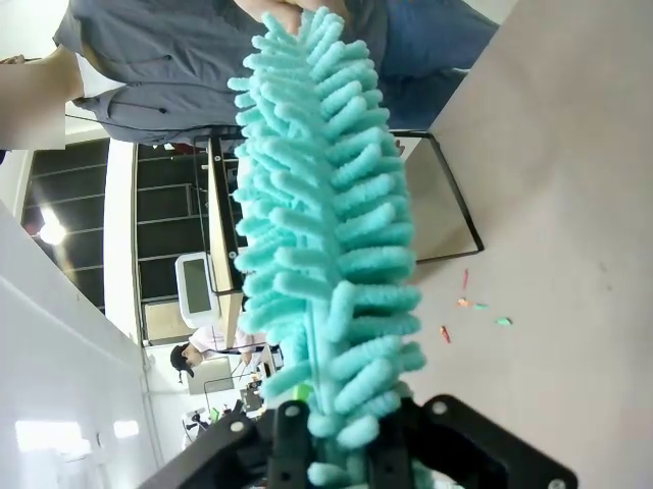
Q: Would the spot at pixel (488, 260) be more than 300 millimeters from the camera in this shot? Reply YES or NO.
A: YES
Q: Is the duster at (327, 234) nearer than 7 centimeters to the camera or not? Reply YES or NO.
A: NO
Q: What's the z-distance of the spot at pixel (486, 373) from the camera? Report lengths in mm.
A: It's roughly 497 millimeters from the lens.
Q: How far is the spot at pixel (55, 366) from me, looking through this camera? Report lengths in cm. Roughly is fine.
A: The depth is 252 centimeters.
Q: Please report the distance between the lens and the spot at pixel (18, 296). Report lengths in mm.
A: I'd estimate 2158 millimeters.
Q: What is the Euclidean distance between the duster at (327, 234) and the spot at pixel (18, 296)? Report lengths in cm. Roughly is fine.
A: I'd say 321 centimeters.
